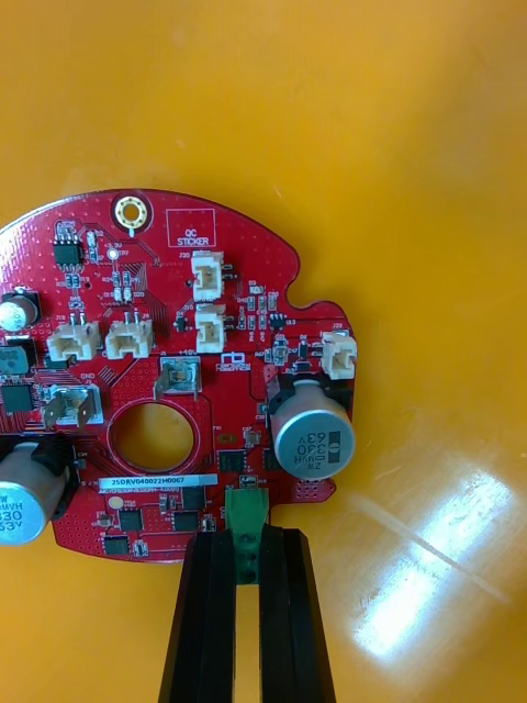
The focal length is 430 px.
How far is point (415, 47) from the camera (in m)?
0.090
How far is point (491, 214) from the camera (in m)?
0.096
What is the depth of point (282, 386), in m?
0.093
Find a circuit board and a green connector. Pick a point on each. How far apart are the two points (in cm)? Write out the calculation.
Circuit board: at (165, 364), depth ≈ 9.3 cm
Green connector: at (247, 514), depth ≈ 10.0 cm
Difference in the image plane ≈ 3.9 cm
Depth difference = 10.0 − 9.3 = 0.7 cm
Distance = √(difference in the image plane² + depth difference²) = √(3.9² + 0.7²) = 4.0 cm
